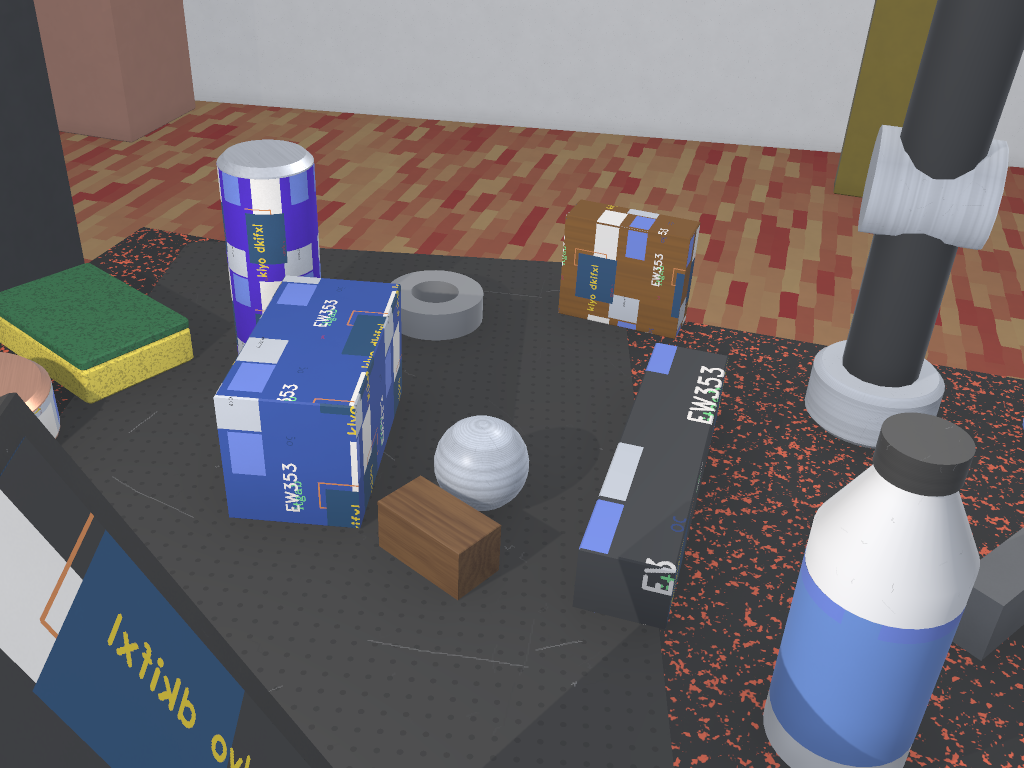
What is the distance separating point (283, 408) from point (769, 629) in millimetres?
244

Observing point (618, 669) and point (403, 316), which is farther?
point (403, 316)

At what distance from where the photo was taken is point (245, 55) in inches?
134.05

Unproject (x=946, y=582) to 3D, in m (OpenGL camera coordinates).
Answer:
(0.145, -0.066, -0.343)

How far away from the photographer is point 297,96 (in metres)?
3.459

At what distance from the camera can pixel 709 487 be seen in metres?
0.555

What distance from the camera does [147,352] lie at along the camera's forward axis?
1.997 ft

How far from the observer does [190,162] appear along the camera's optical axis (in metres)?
3.020

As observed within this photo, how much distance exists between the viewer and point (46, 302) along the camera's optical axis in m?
0.633

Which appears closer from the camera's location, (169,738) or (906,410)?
(169,738)

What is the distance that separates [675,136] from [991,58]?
3.009m

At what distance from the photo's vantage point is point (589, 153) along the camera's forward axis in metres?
3.240

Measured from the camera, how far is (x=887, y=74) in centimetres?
283.3

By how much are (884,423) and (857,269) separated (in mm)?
2399

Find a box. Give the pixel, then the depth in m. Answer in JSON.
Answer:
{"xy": [651, 489], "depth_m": 0.492}

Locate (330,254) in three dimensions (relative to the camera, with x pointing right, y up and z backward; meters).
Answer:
(-0.137, 0.097, -0.775)

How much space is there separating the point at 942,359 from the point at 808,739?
2.032 m

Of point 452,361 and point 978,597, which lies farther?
point 452,361

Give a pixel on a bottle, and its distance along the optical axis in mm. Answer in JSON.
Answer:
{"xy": [876, 603], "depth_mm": 348}
